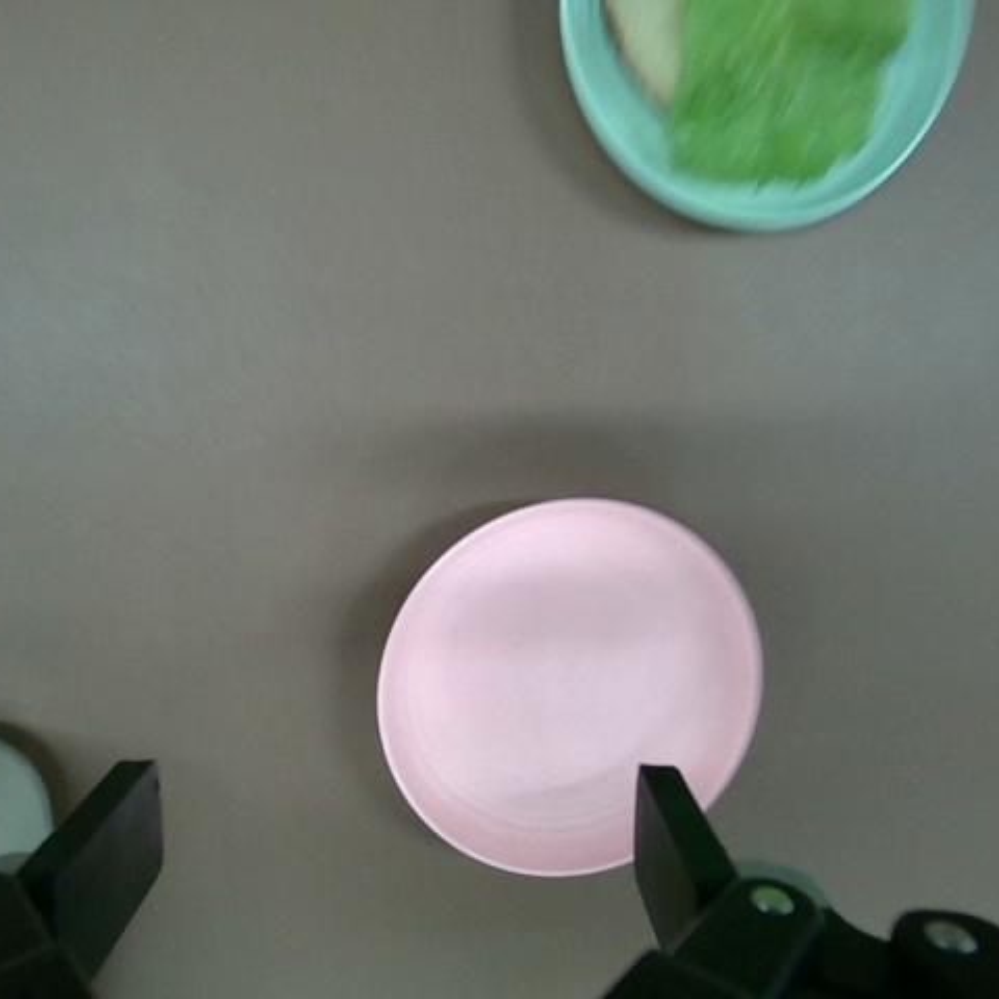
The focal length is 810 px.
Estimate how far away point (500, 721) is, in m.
0.426
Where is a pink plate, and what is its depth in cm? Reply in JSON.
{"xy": [577, 646], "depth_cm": 42.6}
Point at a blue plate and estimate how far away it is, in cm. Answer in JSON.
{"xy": [623, 115], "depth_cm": 38.3}
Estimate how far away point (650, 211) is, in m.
0.403
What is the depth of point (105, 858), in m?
0.127
